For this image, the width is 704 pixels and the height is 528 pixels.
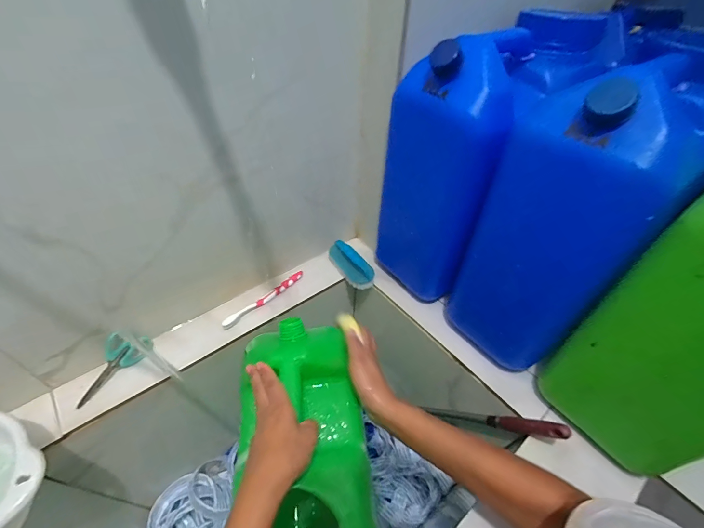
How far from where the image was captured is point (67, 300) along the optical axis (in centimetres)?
45.1

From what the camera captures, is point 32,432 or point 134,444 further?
point 134,444

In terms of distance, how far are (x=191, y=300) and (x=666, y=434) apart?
680 mm

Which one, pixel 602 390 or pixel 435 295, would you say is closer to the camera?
pixel 602 390

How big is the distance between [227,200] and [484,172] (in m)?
0.368

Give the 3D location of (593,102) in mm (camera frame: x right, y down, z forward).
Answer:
(219, -146, 304)

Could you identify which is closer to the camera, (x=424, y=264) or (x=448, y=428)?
(x=448, y=428)

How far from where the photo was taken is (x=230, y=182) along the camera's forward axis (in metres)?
0.498

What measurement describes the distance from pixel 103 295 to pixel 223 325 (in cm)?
18.0

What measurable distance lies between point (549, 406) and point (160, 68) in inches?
26.97

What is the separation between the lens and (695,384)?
0.341m

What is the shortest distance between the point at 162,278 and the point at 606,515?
580mm

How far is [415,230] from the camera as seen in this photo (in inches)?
22.60

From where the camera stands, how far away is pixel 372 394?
42.2 centimetres

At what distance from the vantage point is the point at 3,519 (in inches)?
13.21

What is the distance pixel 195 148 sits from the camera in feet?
1.457

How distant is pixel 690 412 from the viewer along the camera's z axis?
35.7 centimetres

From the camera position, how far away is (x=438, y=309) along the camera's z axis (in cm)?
62.4

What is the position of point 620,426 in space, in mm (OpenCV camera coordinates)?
(344, 208, 429)

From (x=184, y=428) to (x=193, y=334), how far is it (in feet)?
1.016

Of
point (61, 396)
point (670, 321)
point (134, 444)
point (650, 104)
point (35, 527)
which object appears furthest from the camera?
point (134, 444)

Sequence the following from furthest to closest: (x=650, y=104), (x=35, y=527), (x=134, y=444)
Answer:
(x=134, y=444)
(x=35, y=527)
(x=650, y=104)

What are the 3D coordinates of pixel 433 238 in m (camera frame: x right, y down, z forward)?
(0.135, -0.042, 0.553)
